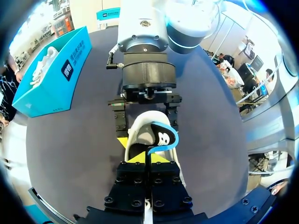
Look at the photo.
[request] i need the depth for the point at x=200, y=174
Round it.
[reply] roughly 20 centimetres
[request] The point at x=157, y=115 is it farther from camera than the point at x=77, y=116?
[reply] no
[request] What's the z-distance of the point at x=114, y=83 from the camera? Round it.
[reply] roughly 28 centimetres
